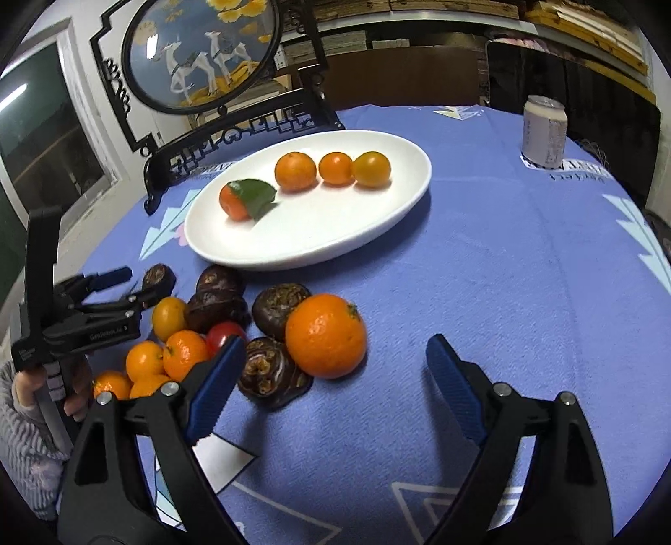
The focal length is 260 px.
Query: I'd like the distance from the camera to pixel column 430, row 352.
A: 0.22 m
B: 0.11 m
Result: B
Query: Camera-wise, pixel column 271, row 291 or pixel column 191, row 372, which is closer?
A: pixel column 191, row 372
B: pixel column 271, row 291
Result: A
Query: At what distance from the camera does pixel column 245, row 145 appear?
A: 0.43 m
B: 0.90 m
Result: A
